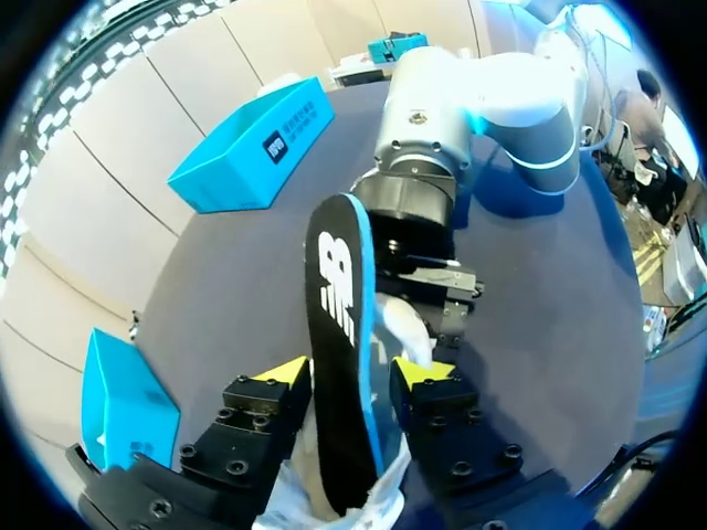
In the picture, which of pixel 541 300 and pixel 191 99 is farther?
pixel 191 99

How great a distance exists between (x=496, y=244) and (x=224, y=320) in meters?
0.391

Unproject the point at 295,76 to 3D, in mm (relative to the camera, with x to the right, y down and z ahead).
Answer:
(-526, -1814, 1580)

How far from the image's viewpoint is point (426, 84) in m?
0.167

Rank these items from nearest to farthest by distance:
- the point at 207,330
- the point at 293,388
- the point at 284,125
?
the point at 293,388
the point at 207,330
the point at 284,125

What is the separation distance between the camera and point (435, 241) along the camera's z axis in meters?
0.140

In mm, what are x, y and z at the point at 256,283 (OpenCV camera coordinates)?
(-142, 19, 330)

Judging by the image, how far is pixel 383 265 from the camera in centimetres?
17.0

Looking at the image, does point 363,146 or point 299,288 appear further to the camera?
point 363,146

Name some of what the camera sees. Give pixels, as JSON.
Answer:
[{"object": "insole", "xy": [336, 331]}]

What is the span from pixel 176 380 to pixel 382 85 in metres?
0.981

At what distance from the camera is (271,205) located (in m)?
0.415

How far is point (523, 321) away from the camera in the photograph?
0.190 metres

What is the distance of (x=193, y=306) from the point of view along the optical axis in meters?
0.358

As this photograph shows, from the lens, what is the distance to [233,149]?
0.310 meters

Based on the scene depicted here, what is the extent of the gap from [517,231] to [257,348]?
1.198ft

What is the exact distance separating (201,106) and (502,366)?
234.4cm

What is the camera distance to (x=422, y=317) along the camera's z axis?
231 mm
